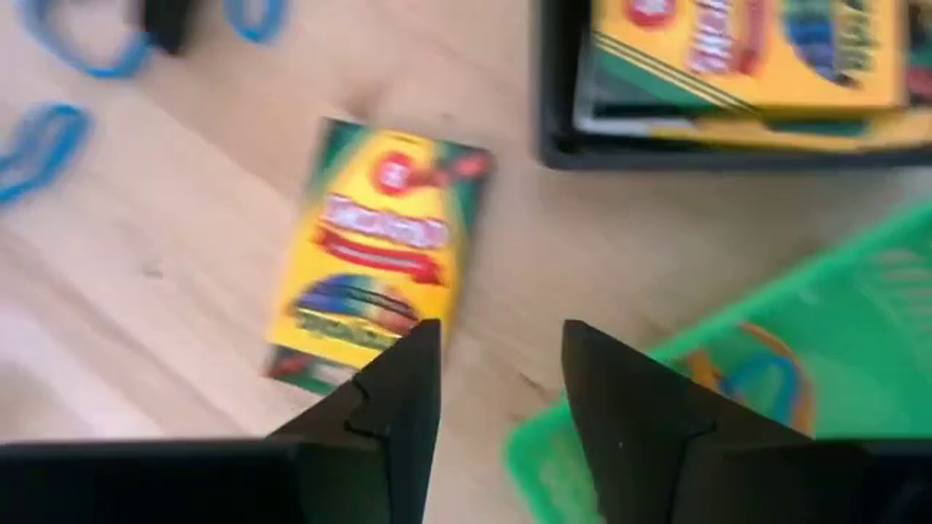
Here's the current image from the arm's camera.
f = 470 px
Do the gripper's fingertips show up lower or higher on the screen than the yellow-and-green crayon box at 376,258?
lower

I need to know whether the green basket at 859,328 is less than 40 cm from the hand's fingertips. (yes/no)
yes

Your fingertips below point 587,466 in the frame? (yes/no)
no

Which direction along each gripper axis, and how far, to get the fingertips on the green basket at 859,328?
13.4 cm to the right / 2.8 cm down / 5.6 cm forward

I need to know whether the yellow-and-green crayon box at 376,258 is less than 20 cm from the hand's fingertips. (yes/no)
yes

